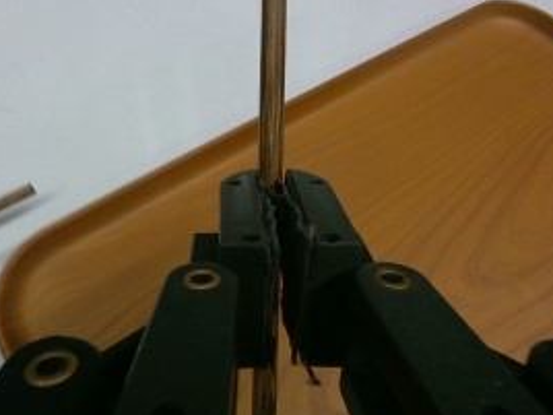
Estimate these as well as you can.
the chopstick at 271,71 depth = 107 millimetres.
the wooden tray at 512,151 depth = 260 millimetres.
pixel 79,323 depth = 167 millimetres.
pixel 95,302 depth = 172 millimetres.
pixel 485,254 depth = 219 millimetres.
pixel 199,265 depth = 74 millimetres.
